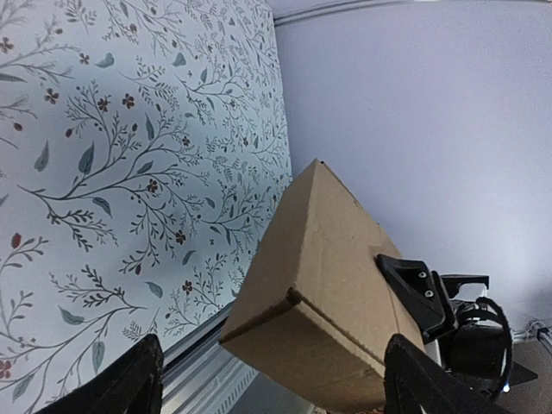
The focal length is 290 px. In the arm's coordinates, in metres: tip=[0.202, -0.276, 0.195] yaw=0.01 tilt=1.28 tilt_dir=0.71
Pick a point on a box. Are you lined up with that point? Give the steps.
Box: at (316, 314)
Spot straight below the gripper: (32, 294)
Gap right in the image ≈ 0.014 m
Gap up in the image ≈ 0.013 m, after correcting for the viewing angle (in raw pixels, the point is below the landing spot)
Image right, in the arm's axes = (cos(yaw), sin(yaw)) = (cos(0.01), sin(0.01)) = (1.000, 0.010)
Image up, in the arm's axes = (-sin(yaw), cos(yaw)) = (-0.010, 1.000)
Move = gap right × image right + gap up × image up = 0.014 × (1.000, 0.010) + 0.013 × (-0.010, 1.000) = (0.014, 0.013) m
Target = tip + move = (0.202, -0.276) + (0.014, 0.013) = (0.216, -0.263) m
Length of the move = √(0.014² + 0.013²) = 0.019 m
Lined up (within 0.02 m)? 0.019 < 0.02, so yes
